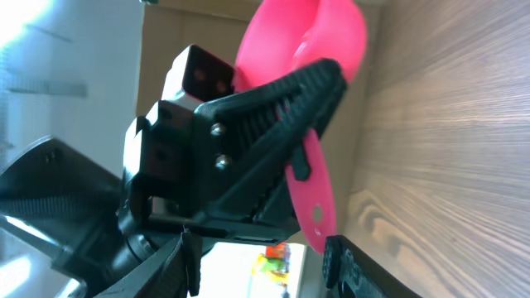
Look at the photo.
> In the image from the wrist camera, what shift lines the gripper up on the pink scoop?
[A] left: 34 mm; down: 69 mm
[B] right: 34 mm; down: 69 mm
[C] right: 34 mm; up: 69 mm
[D] left: 34 mm; up: 69 mm
[C]
> Can you tell how far the pink scoop is from the camera?
[A] 141 mm
[B] 96 mm
[A]
